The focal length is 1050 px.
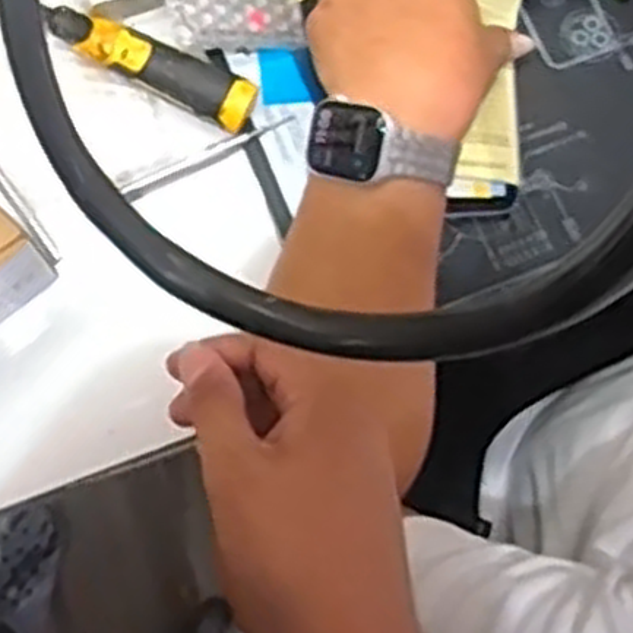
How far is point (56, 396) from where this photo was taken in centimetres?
58.4

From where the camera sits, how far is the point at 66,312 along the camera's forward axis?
1.930ft

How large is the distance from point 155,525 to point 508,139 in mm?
850

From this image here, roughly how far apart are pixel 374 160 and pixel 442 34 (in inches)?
3.02

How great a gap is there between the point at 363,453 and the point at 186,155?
25.8 centimetres

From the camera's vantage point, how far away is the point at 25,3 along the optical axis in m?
0.372

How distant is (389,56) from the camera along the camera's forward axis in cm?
50.6

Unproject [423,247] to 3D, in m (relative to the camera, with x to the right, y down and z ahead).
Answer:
(0.053, -0.035, 0.532)

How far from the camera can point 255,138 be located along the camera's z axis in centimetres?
62.1

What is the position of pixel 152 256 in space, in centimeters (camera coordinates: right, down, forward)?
(-6.3, -2.3, 40.0)

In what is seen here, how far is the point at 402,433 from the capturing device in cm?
54.2

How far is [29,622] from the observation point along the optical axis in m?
1.244

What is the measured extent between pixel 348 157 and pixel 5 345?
226 millimetres

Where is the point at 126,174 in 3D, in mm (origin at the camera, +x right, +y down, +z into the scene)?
(-112, -83, 606)

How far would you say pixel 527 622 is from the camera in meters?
0.462

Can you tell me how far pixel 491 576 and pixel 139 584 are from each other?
0.898 metres

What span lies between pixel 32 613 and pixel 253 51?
2.803 ft

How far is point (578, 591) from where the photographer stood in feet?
1.530
